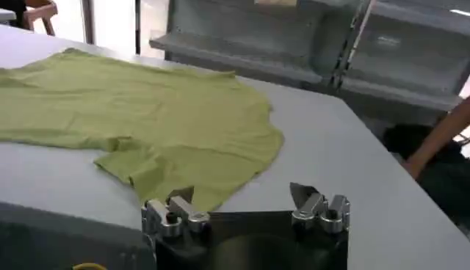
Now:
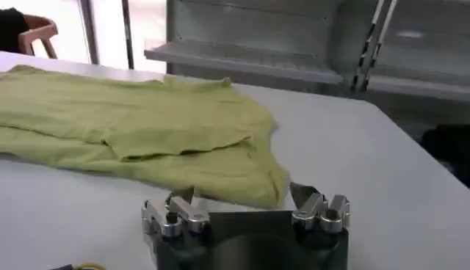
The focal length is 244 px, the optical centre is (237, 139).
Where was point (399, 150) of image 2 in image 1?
[353, 130]
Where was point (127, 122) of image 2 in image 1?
[170, 98]
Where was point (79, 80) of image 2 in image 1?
[119, 64]
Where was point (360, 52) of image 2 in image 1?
[338, 57]
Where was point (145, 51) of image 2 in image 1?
[151, 41]
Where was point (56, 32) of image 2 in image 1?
[56, 12]
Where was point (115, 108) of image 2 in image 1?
[158, 88]
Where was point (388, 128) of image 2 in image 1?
[350, 116]
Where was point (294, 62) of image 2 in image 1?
[281, 61]
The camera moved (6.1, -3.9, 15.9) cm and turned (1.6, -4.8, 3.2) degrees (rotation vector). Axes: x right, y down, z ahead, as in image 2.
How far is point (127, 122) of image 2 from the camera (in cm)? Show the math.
Same point in image 1: (170, 98)
Lens distortion: small
Without the rotation = (170, 98) rotated by (-1.6, 4.8, -3.2) degrees = (190, 109)
Disparity in x = 190 - 127 = 63 px
Pixels from centre = 190 - 237 = -47 px
Depth = (focal length · move right - pixels from centre · move ahead) / disparity = (244 · 6.1 - (-47) · 15.9) / 63 = (1488.4 - (-747.3)) / 63 = 2235.7 / 63 = 35.5 cm
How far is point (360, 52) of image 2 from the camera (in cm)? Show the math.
Same point in image 1: (338, 57)
Lens distortion: small
Without the rotation = (338, 57) rotated by (-1.6, 4.8, -3.2) degrees = (357, 55)
Disparity in x = 357 - 360 = -3 px, too small to triangulate
Depth ≈ 93.9 cm
